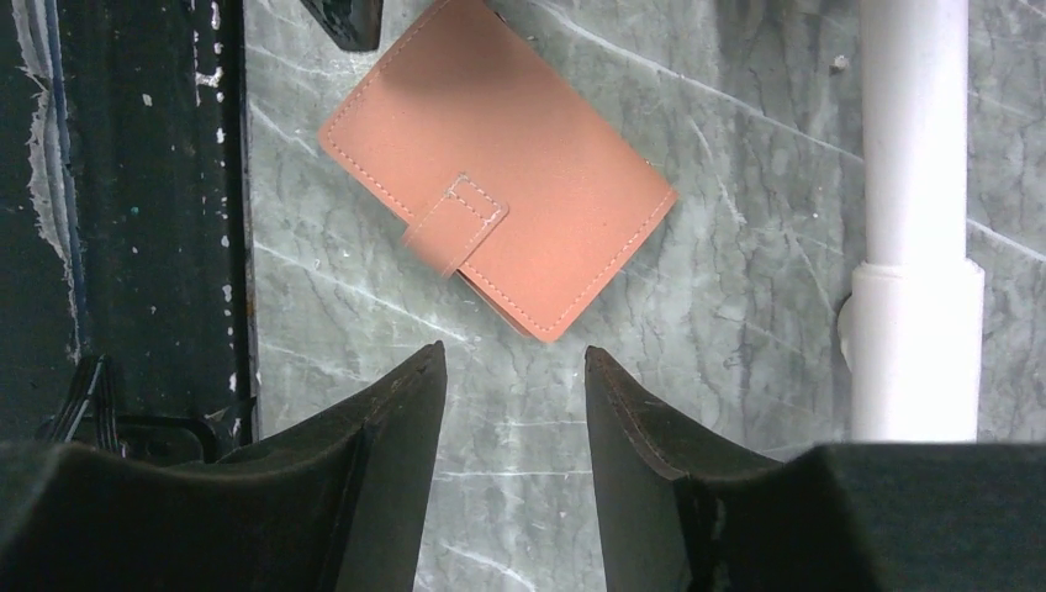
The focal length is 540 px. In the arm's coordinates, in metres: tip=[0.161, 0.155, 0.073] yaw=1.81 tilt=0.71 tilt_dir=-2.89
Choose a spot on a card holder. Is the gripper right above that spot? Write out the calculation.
Card holder: pixel (528, 200)
Where the gripper would land: (518, 331)
Gap right in the picture ≈ 0.004 m
Gap up in the picture ≈ 0.044 m
Picture right, in the arm's axes = (cos(yaw), sin(yaw)) = (cos(1.81), sin(1.81)) = (-0.237, 0.972)
Picture up, in the arm's axes = (-sin(yaw), cos(yaw)) = (-0.972, -0.237)
Move = gap right * picture right + gap up * picture up = 0.004 * (-0.237, 0.972) + 0.044 * (-0.972, -0.237) = (-0.044, -0.007) m
New position = tip + move = (0.161, 0.155) + (-0.044, -0.007) = (0.117, 0.148) m
Length of the move = sqrt((-0.044)^2 + (-0.007)^2) = 0.045 m
Lined up (within 0.02 m)? 0.045 >= 0.02, so no
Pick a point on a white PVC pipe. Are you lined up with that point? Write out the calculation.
White PVC pipe: pixel (917, 302)
Where the gripper would land: (518, 331)
Gap right in the picture ≈ 0.118 m
Gap up in the picture ≈ 0.015 m
Picture right, in the arm's axes = (cos(yaw), sin(yaw)) = (cos(1.81), sin(1.81)) = (-0.237, 0.972)
Picture up, in the arm's axes = (-sin(yaw), cos(yaw)) = (-0.972, -0.237)
Move = gap right * picture right + gap up * picture up = 0.118 * (-0.237, 0.972) + 0.015 * (-0.972, -0.237) = (-0.043, 0.111) m
New position = tip + move = (0.161, 0.155) + (-0.043, 0.111) = (0.118, 0.266) m
Length of the move = sqrt((-0.043)^2 + 0.111^2) = 0.119 m
Lined up (within 0.02 m)? 0.119 >= 0.02, so no
